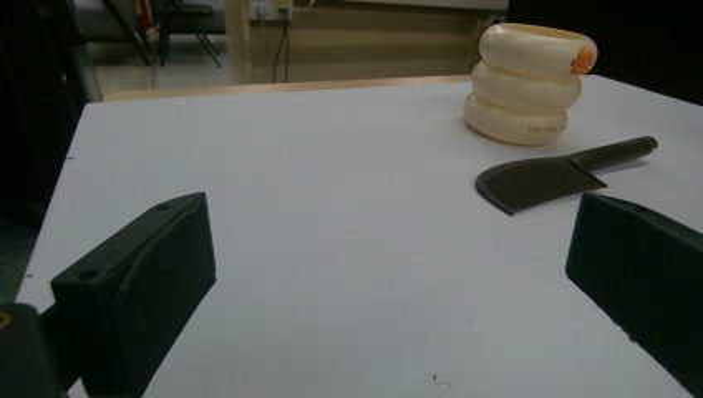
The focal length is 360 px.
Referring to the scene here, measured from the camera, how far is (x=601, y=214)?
0.079 metres

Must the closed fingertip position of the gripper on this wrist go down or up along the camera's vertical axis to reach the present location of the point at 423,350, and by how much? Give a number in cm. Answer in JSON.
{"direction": "down", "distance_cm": 6.0}

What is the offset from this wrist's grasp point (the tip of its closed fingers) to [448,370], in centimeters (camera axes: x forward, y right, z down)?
(3.6, 3.0, 6.5)

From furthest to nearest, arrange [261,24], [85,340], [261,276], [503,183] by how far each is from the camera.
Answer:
[261,24]
[503,183]
[261,276]
[85,340]

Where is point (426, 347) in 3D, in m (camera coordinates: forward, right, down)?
(0.157, 0.034, 0.065)

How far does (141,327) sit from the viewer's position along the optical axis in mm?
63

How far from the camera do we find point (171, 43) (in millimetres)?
3465

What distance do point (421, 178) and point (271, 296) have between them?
158 millimetres

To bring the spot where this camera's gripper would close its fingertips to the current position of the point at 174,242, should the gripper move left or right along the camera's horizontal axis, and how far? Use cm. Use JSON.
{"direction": "left", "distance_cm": 4.7}

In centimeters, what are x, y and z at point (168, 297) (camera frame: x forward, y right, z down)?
(7.1, -3.6, 2.0)

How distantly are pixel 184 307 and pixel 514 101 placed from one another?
1.096 feet

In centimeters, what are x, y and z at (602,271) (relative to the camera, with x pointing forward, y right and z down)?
(7.9, 5.6, 1.6)

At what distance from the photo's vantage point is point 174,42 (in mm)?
3481

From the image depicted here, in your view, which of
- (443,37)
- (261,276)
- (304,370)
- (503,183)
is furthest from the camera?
(443,37)

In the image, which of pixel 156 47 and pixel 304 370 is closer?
pixel 304 370

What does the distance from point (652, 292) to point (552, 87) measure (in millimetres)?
300

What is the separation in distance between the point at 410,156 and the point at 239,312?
0.202 m

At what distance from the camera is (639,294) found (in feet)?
0.233

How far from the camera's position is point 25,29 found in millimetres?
1004

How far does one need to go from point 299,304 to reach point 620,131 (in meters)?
0.439

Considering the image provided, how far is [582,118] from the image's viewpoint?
0.447m

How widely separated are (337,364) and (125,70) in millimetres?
3234

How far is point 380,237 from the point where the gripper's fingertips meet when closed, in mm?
106

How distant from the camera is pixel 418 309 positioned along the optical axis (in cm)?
17.4

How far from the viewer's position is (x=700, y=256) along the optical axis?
61 millimetres

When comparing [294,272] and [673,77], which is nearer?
[294,272]
